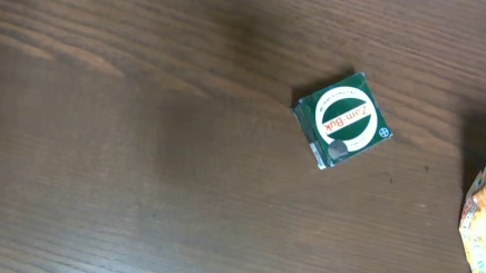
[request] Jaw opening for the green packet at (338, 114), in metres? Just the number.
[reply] 0.064
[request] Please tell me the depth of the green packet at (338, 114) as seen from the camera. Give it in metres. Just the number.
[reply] 0.306
